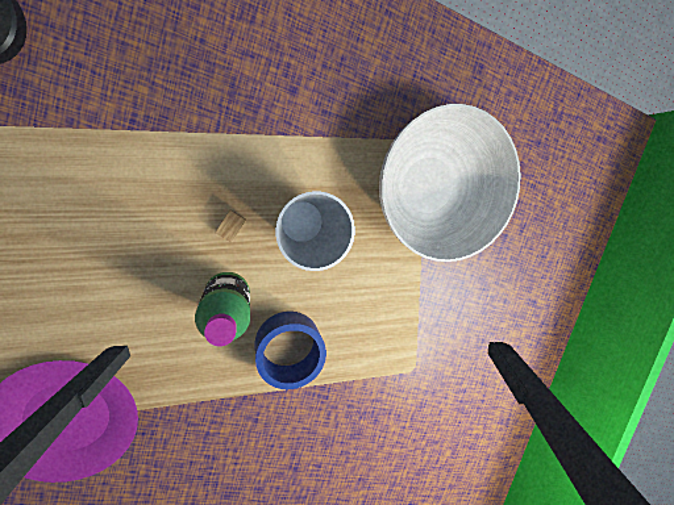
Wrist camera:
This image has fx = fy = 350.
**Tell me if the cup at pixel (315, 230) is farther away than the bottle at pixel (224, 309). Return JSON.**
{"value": true}

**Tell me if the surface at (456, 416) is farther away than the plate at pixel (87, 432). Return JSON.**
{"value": true}

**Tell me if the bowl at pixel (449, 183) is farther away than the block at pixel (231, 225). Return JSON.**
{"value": true}

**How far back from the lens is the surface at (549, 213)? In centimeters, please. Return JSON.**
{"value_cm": 58.2}

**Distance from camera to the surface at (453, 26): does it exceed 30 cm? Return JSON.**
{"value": true}

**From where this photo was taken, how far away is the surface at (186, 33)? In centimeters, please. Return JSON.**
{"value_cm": 40.7}

